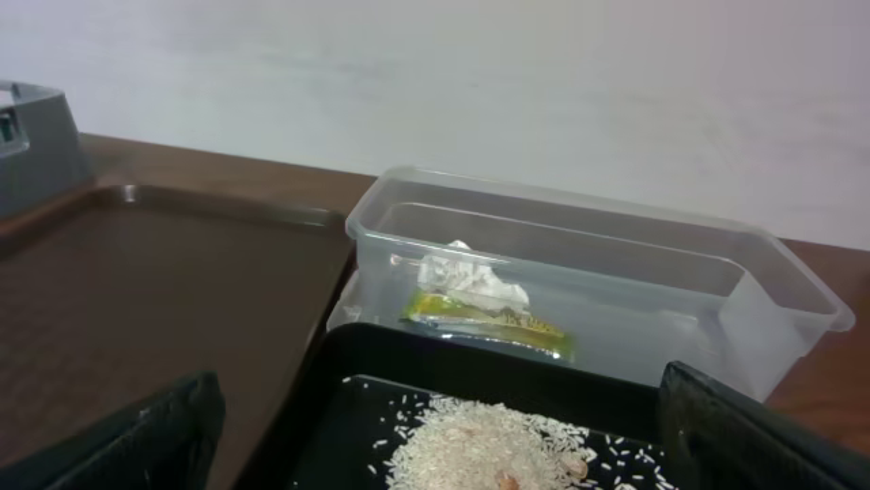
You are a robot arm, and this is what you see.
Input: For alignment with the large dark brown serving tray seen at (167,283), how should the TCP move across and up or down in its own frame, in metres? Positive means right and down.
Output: (-0.229, 0.118)
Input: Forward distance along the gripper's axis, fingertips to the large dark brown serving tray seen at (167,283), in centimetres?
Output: 25.6
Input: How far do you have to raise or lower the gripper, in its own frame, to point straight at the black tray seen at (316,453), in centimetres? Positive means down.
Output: 14.9
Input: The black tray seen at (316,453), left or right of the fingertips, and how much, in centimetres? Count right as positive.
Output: -6.8
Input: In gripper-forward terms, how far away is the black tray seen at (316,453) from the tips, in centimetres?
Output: 11.1
